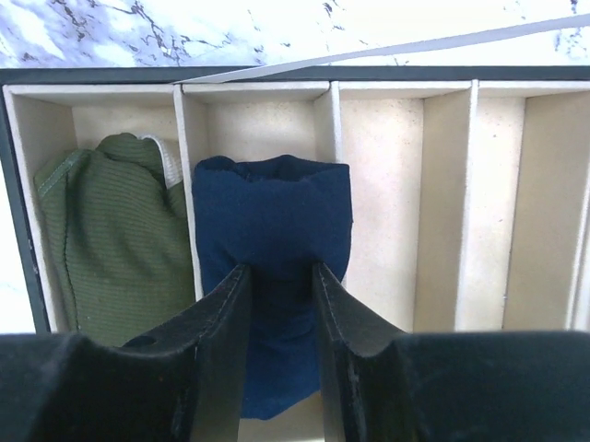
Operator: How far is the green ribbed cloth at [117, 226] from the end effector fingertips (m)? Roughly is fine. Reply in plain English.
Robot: I'd put it at 0.07 m.
